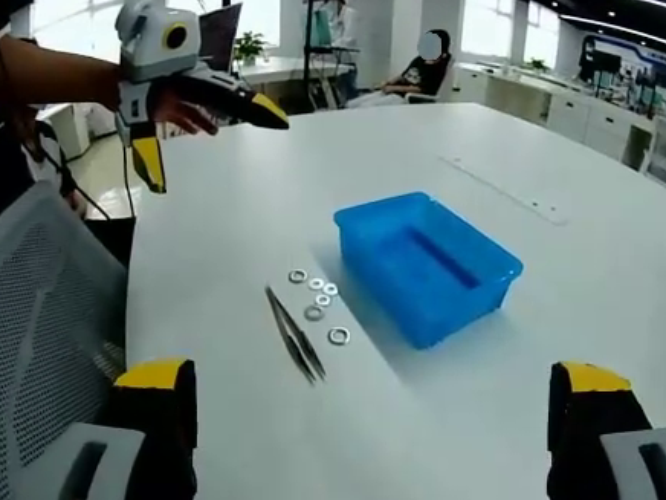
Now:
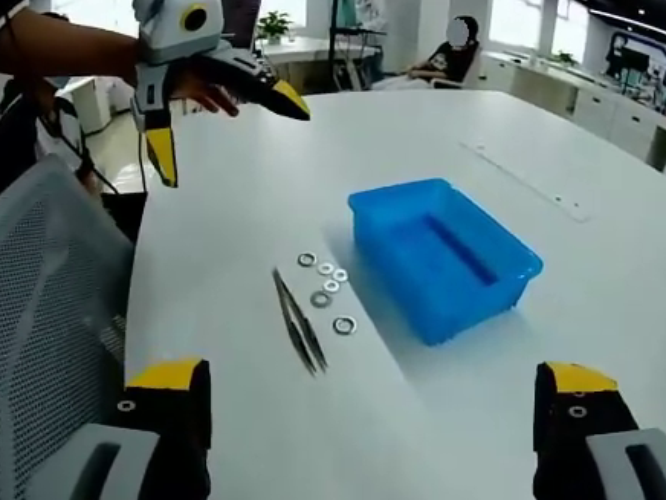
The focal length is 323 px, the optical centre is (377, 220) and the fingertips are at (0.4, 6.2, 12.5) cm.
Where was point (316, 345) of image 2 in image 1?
[314, 356]
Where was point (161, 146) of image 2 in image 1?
[148, 153]
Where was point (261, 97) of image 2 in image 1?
[241, 112]
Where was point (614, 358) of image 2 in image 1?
[604, 350]
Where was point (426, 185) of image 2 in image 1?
[408, 199]
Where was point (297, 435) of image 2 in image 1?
[299, 441]
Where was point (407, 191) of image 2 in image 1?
[389, 206]
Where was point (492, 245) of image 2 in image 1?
[474, 252]
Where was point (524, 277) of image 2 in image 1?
[506, 280]
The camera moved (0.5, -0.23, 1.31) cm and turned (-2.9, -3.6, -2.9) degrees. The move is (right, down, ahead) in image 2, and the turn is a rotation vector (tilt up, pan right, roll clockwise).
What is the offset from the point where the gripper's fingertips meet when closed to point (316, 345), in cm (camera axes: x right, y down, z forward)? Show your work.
Match in image 1: (314, 356)
Lens distortion: too large to triangulate
Estimated depth ≈ 24.1 cm
Right of the camera ≈ -4.8 cm
Down from the camera ≈ 9.9 cm
From the fingertips = (right, down, depth) − fingertips = (-4.8, 9.9, 24.1) − (0.4, 6.2, 12.5) = (-5.2, 3.7, 11.6) cm
Between the fingers? no
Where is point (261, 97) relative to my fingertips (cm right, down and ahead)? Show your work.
Match in image 1: (241, 112)
Lens distortion: too large to triangulate
Estimated depth ≈ 28.5 cm
Right of the camera ≈ -11.2 cm
Down from the camera ≈ -12.1 cm
From the fingertips = (right, down, depth) − fingertips = (-11.2, -12.1, 28.5) − (0.4, 6.2, 12.5) = (-11.6, -18.3, 16.0) cm
Between the fingers? no
